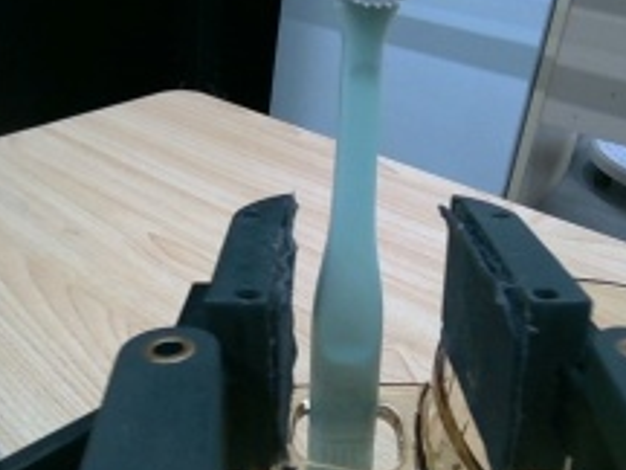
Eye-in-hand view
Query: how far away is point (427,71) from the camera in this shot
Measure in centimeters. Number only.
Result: 146.8
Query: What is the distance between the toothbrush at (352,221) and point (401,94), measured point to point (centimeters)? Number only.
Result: 149.7
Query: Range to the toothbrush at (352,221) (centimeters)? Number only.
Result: 8.6
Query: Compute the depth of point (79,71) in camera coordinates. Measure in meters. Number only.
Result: 1.442
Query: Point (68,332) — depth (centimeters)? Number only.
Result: 25.2
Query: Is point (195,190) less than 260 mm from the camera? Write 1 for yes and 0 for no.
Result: 0
